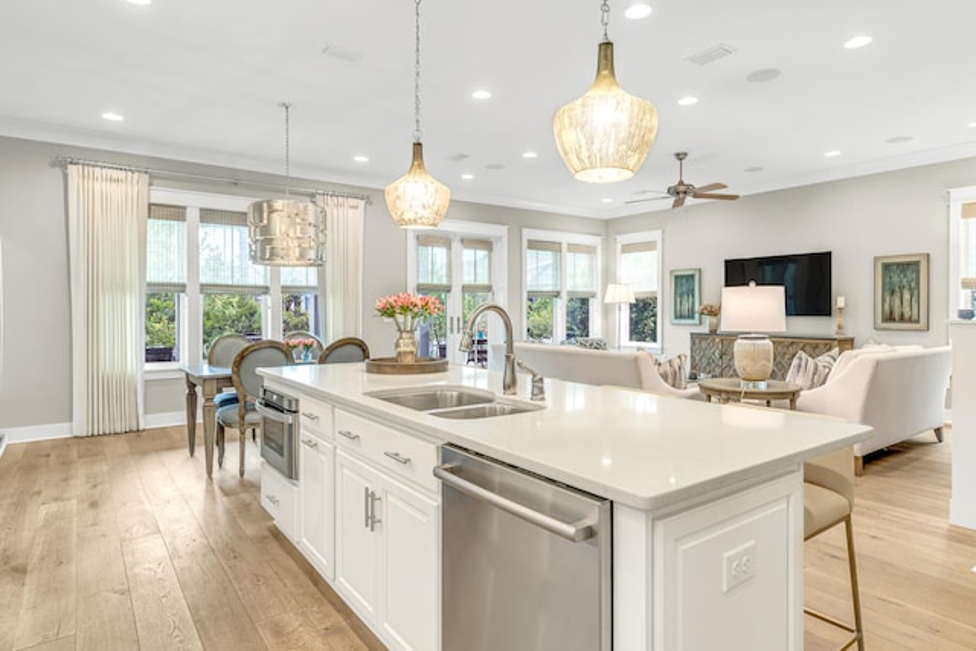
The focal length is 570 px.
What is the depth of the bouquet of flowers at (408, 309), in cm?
302.7
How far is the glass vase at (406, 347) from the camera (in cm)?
305.4
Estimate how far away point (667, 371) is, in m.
4.516
